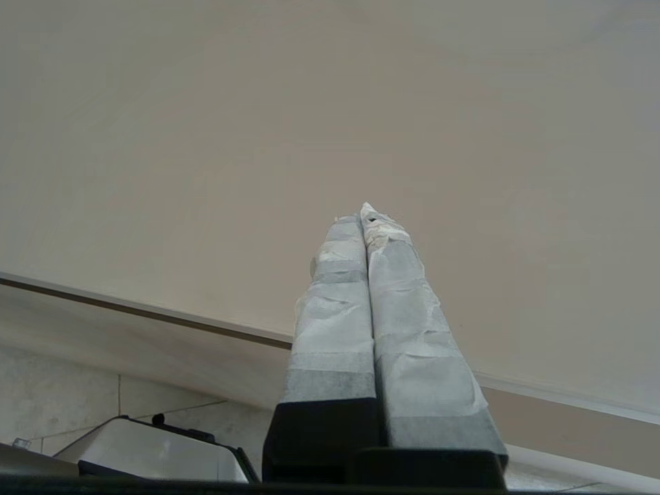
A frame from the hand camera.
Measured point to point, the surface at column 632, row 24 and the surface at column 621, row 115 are 75 mm apart.
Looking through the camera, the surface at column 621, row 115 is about 297 mm away.
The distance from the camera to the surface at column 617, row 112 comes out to 297 mm.
